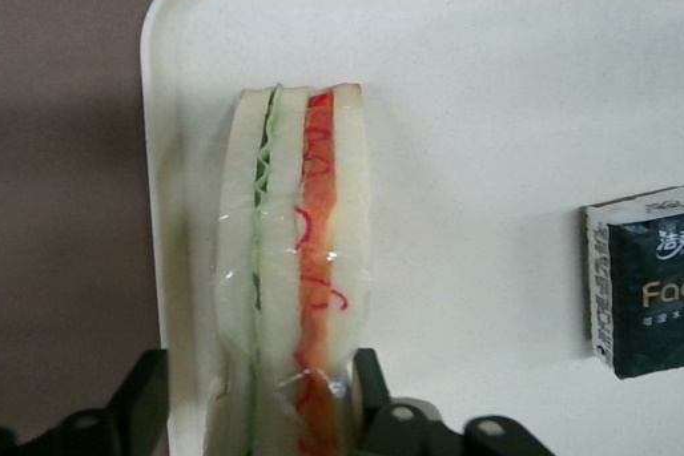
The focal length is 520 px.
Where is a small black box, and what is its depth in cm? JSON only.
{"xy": [662, 246], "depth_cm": 21.5}
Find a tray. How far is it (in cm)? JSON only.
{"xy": [534, 93], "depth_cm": 22.0}
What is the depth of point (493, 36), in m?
0.213
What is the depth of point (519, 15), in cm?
21.3
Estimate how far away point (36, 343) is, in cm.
21.7
